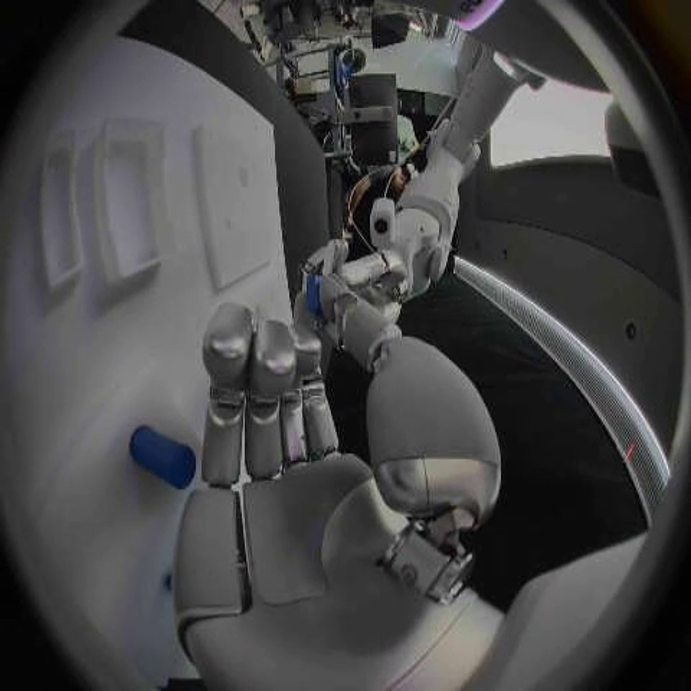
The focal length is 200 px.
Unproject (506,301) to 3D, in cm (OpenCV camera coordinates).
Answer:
(184.6, -38.5, 170.0)

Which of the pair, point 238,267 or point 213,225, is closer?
point 213,225

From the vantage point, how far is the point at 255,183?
18.0cm

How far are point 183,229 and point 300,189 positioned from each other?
0.324 m

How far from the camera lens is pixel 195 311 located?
117 mm

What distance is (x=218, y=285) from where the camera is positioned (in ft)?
0.460

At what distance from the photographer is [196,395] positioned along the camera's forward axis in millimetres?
116

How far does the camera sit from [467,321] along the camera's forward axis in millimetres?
1685

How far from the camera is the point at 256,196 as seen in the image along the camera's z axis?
18.6cm

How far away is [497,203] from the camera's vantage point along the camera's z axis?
1.553 metres

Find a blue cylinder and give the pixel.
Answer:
(161,455)

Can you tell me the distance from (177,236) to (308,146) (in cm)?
44.9

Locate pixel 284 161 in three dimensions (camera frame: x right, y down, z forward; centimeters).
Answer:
(-9.8, -24.8, 26.6)

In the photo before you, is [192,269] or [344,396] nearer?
[192,269]

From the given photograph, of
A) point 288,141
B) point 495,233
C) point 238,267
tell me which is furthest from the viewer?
point 495,233

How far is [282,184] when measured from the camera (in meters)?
0.272

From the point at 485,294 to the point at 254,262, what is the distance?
282.4cm

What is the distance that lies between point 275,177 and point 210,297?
0.184m
